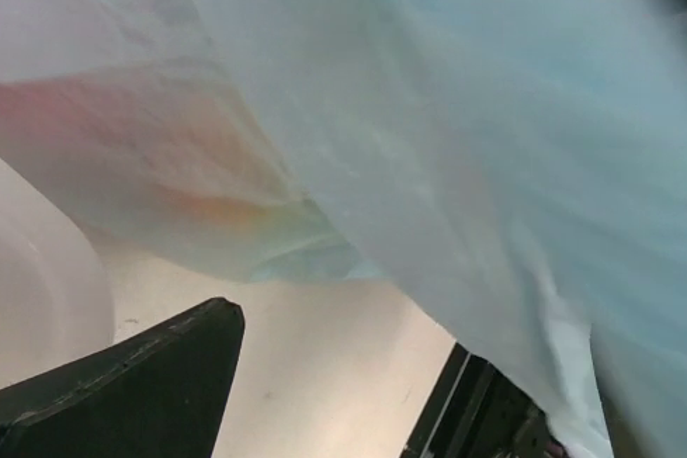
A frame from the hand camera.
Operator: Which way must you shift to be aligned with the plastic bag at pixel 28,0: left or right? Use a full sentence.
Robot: To bring the tool in line with the plastic bag at pixel 28,0, nudge it left.
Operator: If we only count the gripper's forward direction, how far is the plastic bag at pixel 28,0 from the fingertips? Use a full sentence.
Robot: The gripper's remaining advance to be level with the plastic bag at pixel 28,0 is 14.2cm.
